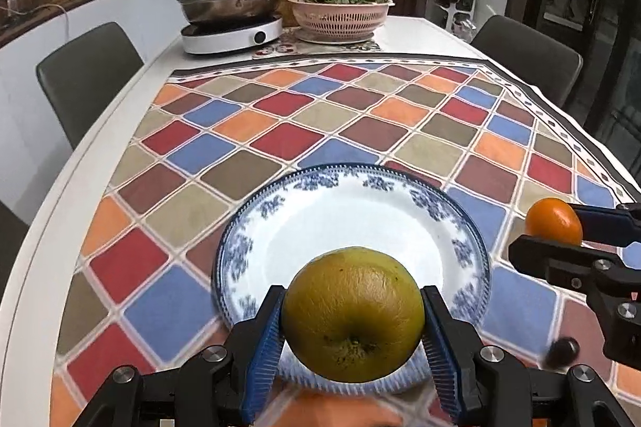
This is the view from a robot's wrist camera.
What is the depth of the green-yellow fruit at (351, 314) relative to the blue-rimmed white plate at (310, 212), as seen from the camera: closer or farther? Format: JSON
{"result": "closer"}
In screen terms, is the blue-rimmed white plate at (310, 212) up or down from the green-yellow fruit at (351, 314)? Format: JSON
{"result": "up"}
Is the green-yellow fruit at (351, 314) broader than 10 centimetres? Format: JSON
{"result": false}
